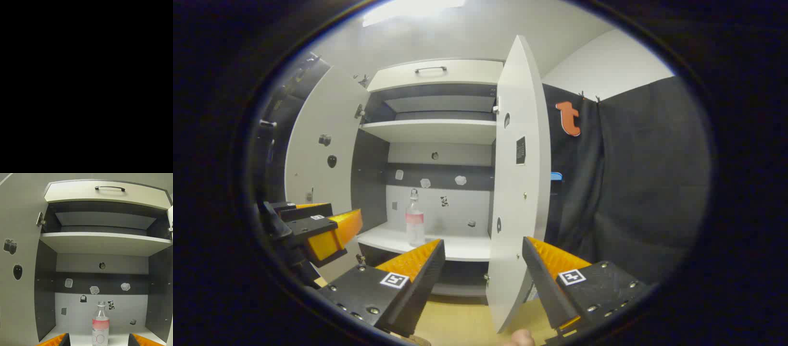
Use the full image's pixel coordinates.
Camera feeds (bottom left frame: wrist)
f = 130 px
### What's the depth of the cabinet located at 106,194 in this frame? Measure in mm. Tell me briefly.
From the lens, the cabinet located at 106,194 is about 416 millimetres away.

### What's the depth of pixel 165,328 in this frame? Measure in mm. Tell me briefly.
From the lens, pixel 165,328 is about 333 millimetres away.

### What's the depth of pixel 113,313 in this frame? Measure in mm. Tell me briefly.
From the lens, pixel 113,313 is about 577 millimetres away.

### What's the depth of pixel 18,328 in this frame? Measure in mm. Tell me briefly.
From the lens, pixel 18,328 is about 234 millimetres away.

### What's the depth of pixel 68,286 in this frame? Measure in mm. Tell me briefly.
From the lens, pixel 68,286 is about 630 millimetres away.

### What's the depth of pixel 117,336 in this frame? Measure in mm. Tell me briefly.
From the lens, pixel 117,336 is about 435 millimetres away.

